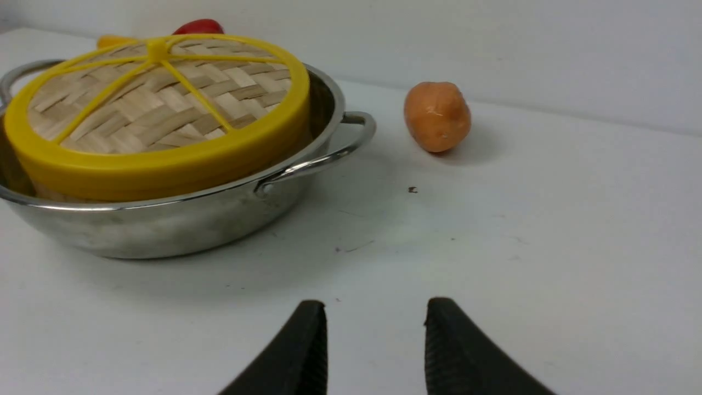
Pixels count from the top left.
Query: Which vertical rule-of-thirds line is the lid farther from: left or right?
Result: Right
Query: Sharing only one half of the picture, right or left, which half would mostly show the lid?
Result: Left
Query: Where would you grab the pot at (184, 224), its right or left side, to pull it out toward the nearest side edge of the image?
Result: Left
